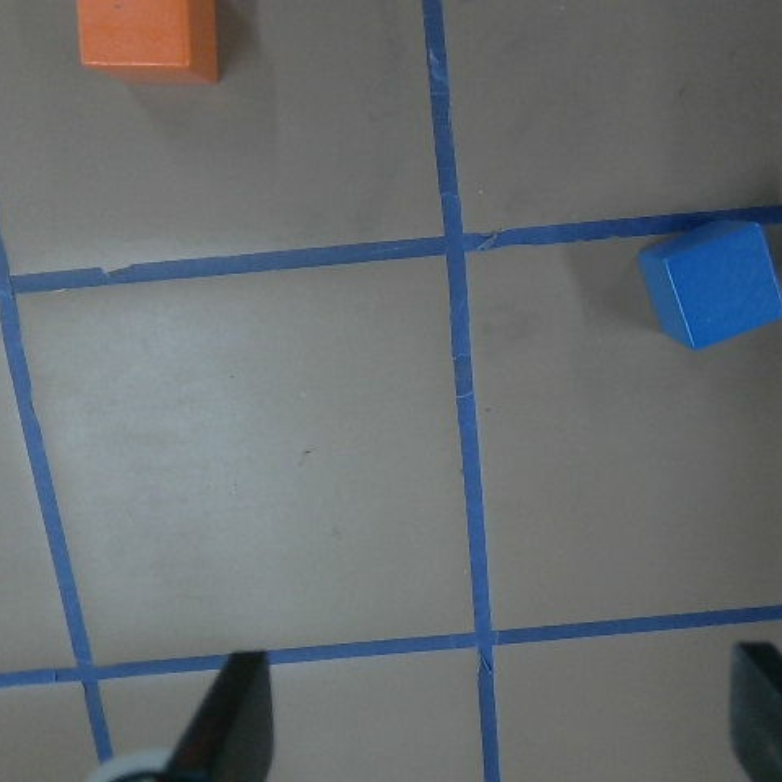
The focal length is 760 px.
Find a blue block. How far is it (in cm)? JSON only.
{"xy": [714, 289], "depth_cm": 36.7}
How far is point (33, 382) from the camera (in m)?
0.426
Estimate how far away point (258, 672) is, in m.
0.137
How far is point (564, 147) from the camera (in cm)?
40.1
